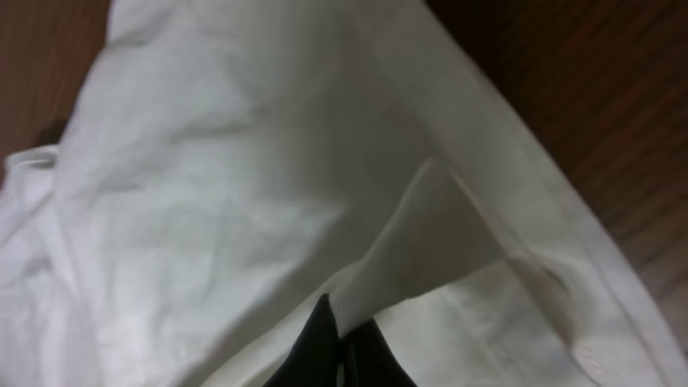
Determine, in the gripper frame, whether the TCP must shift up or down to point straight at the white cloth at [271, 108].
up
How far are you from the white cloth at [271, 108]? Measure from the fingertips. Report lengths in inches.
3.2
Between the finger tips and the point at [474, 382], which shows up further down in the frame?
the point at [474, 382]
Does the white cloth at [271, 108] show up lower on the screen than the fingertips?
no
